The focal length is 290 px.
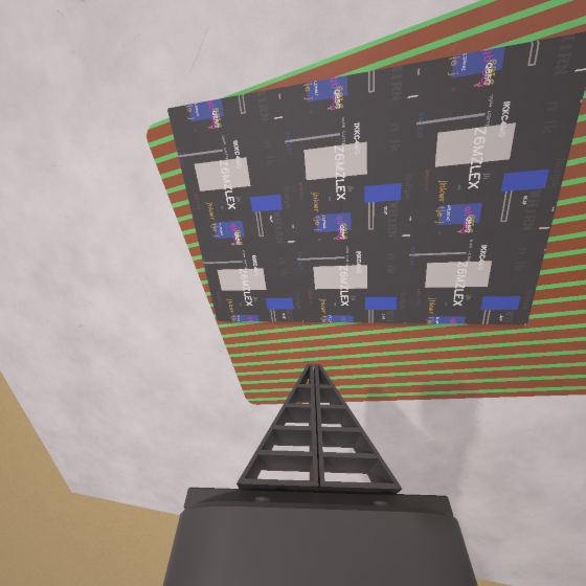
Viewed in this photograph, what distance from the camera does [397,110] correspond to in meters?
0.175

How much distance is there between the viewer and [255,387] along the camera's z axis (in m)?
0.306

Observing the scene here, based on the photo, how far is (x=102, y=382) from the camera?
0.357 metres

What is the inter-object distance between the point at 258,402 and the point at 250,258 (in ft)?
0.548

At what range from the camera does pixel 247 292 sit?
0.249 metres

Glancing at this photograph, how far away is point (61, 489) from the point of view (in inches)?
74.59

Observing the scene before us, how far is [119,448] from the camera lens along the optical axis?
0.409 meters

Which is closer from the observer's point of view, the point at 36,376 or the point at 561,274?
the point at 561,274

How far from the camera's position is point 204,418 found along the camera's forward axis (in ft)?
1.129

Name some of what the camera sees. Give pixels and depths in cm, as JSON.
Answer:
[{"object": "book", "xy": [385, 188], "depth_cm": 19.4}]

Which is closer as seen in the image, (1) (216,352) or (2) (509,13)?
(2) (509,13)

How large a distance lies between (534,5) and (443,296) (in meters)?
0.168

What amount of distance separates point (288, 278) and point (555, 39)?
0.203 meters

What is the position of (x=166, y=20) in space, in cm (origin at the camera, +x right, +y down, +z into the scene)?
(-8.3, -18.0, 19.0)

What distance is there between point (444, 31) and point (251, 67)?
4.59 inches

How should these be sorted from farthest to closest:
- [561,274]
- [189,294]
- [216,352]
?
[216,352] > [189,294] > [561,274]

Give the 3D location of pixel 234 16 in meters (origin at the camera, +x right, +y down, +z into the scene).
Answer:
(-0.037, -0.174, 0.181)

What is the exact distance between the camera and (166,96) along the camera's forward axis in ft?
0.685
